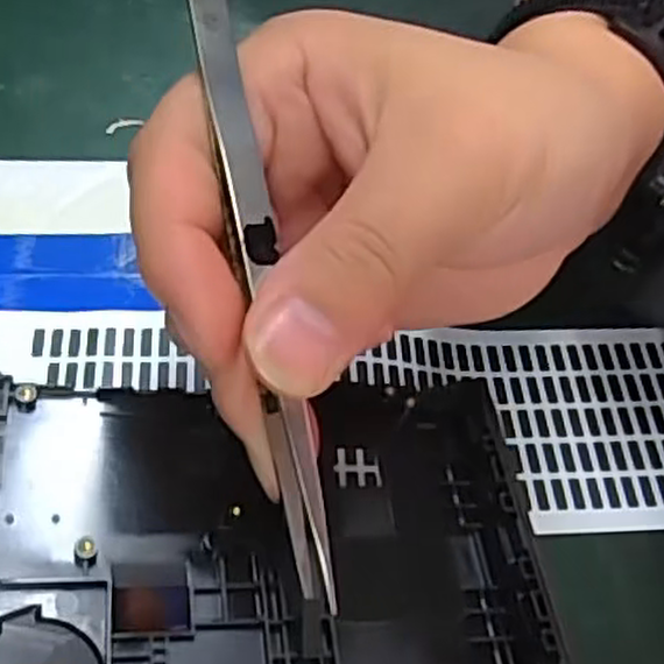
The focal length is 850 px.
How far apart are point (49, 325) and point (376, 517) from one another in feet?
0.40

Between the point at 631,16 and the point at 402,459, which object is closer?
the point at 402,459

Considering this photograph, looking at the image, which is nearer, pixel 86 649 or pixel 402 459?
pixel 86 649

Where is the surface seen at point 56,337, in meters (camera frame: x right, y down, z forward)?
(-0.080, 0.002, 0.241)

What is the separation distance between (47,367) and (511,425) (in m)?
0.14

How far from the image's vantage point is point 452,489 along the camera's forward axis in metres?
0.18

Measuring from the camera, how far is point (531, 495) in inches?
9.82

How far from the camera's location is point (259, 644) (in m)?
0.15

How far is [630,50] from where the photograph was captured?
0.687 feet

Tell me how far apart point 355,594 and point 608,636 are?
10.4 centimetres

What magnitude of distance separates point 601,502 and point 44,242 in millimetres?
184

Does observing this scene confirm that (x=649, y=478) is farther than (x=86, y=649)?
Yes

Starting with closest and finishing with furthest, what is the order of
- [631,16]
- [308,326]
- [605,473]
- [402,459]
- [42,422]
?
[308,326] → [42,422] → [402,459] → [631,16] → [605,473]

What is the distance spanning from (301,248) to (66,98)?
0.20 metres

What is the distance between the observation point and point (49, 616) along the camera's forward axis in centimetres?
14.2

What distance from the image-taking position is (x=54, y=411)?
0.17 metres

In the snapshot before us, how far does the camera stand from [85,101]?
30.4cm

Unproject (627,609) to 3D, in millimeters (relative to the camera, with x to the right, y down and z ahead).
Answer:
(78, 74, 237)

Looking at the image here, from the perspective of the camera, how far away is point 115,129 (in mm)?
298

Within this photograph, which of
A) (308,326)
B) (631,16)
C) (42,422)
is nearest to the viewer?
(308,326)

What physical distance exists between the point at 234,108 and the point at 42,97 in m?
0.18

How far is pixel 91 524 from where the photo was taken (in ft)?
0.50

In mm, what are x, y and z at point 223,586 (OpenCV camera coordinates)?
(-20, 45, 152)
